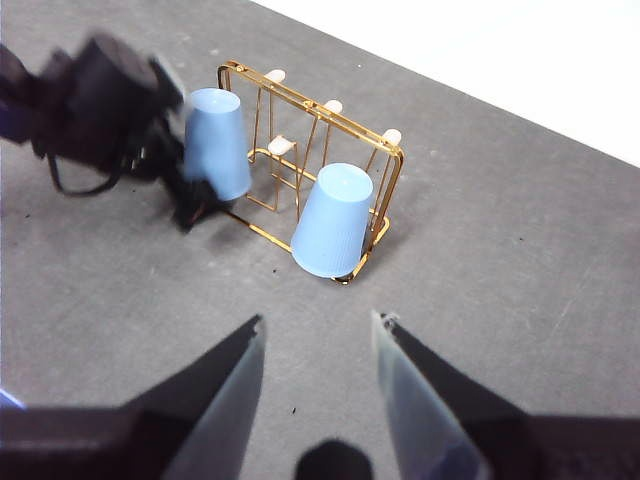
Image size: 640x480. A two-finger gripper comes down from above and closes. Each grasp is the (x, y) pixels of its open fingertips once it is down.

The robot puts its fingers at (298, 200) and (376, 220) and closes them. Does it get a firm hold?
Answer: Yes

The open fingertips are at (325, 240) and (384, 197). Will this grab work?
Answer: No

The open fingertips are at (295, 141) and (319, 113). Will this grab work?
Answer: Yes

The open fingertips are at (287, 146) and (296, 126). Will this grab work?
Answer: No

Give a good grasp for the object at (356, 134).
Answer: [[332, 151], [340, 131]]

